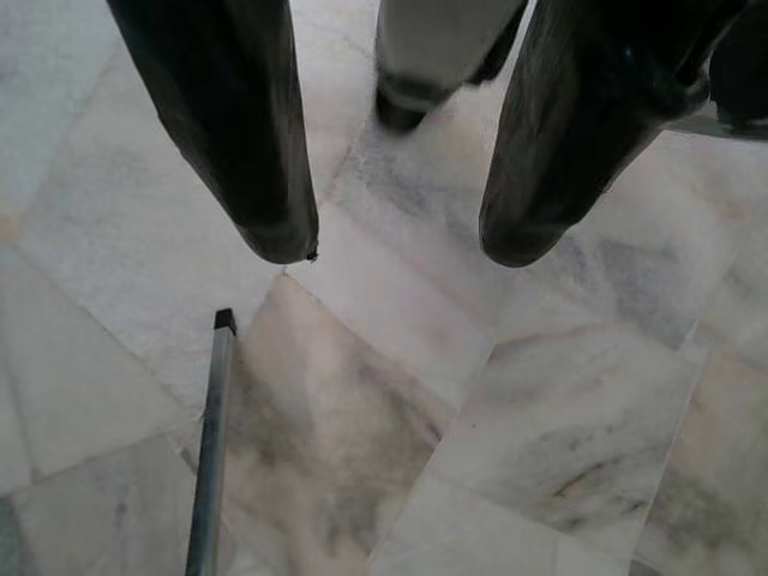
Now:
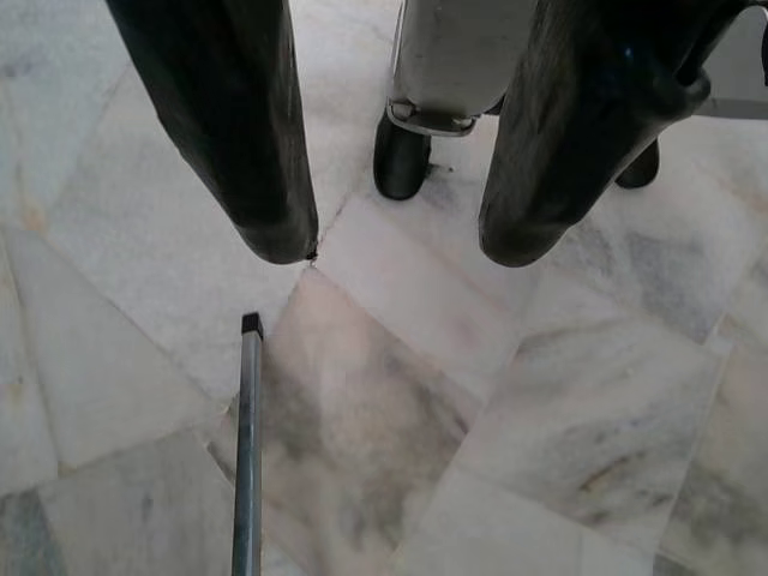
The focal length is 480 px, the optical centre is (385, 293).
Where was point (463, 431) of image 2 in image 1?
[437, 437]
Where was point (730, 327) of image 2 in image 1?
[704, 333]
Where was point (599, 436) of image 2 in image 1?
[573, 442]
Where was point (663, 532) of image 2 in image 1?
[638, 538]
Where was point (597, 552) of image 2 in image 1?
[571, 558]
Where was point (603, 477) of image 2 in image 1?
[577, 483]
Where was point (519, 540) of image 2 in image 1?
[493, 546]
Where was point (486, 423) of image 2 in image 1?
[459, 429]
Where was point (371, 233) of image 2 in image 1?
[343, 240]
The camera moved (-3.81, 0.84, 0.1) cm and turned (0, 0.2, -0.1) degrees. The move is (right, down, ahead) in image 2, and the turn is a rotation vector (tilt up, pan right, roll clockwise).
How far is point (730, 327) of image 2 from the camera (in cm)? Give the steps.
Same point in image 1: (704, 333)
Lens distortion: small
Without the rotation = (704, 333) rotated by (0, -0.2, 0.1) degrees = (702, 333)
Shift in x = 702 - 730 = -28 px
Pixels from centre = 702 - 385 = 317 px
Depth = (focal length * move right - pixels from centre * move ahead) / shift = (480 * (-3.81) - 317 * 0.1) / (-28) = (-1828.8 - 31.7) / (-28) = -1860.5 / (-28) = 66.4 cm
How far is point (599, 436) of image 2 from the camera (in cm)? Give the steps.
Same point in image 1: (573, 442)
Lens distortion: small
Without the rotation = (573, 442) rotated by (0, -0.2, 0.1) degrees = (571, 442)
Shift in x = 571 - 599 = -28 px
Pixels from centre = 571 - 385 = 186 px
Depth = (focal length * move right - pixels from centre * move ahead) / shift = (480 * (-3.81) - 186 * 0.1) / (-28) = (-1828.8 - 18.6) / (-28) = -1847.4 / (-28) = 66.0 cm
